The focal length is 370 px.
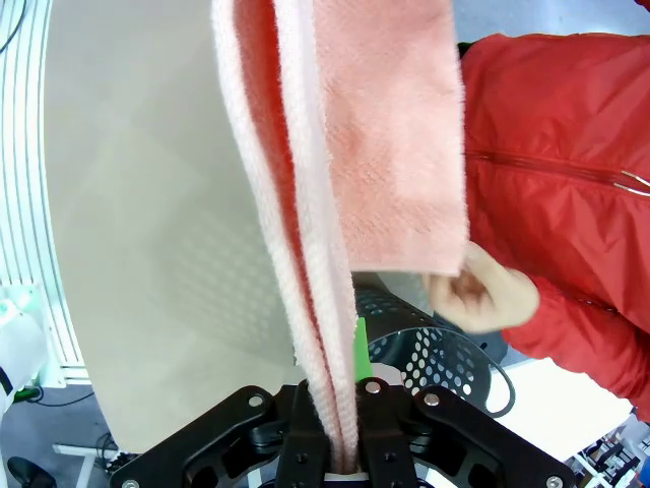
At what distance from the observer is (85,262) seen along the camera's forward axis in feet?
1.48

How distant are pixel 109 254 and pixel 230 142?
0.23 metres

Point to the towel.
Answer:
[395,132]

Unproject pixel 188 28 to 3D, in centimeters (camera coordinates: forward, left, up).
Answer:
(39.7, 18.1, 29.0)

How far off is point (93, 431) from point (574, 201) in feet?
7.18

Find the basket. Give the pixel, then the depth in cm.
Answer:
[426,351], 55.5 cm

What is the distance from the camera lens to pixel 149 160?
0.44m

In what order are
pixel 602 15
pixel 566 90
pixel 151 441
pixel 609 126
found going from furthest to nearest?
pixel 602 15 > pixel 151 441 > pixel 566 90 > pixel 609 126

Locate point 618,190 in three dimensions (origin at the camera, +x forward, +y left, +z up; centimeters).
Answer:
(28.9, -30.0, 6.1)

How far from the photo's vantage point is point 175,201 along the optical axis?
18.21 inches

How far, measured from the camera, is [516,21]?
1.38 metres

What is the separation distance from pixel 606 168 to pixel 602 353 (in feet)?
0.73

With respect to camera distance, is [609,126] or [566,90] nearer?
[609,126]

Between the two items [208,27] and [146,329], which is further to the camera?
[146,329]

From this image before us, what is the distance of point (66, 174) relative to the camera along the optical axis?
41.0 centimetres

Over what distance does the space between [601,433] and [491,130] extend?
1440 millimetres

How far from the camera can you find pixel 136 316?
0.49 m

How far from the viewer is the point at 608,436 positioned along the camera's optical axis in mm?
2955

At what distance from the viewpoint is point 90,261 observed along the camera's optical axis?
453 millimetres
